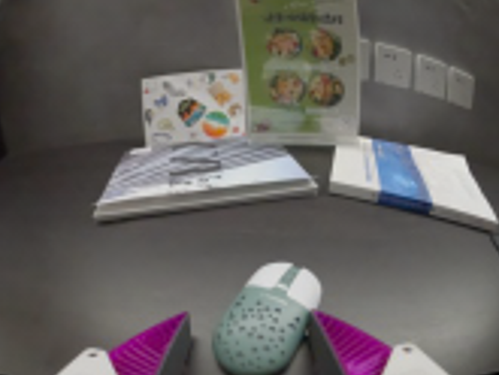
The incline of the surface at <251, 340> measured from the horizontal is 28°.
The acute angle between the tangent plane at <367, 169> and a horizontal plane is 2°.
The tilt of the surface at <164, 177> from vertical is 88°.
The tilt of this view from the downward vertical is 61°.
